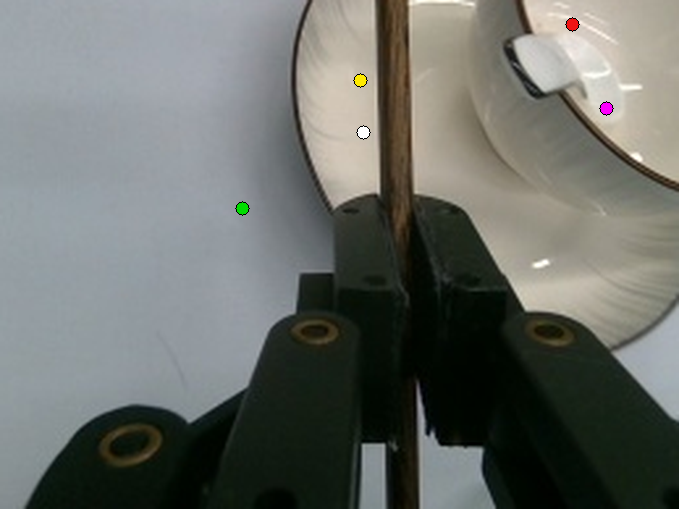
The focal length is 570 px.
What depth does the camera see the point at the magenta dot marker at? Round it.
23 cm.
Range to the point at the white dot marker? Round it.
22 cm.
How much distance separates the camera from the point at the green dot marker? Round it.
21 cm.
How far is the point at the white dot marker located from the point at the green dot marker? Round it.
6 cm.
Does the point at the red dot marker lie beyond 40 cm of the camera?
Nope.
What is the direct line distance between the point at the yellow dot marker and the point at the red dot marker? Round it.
9 cm.
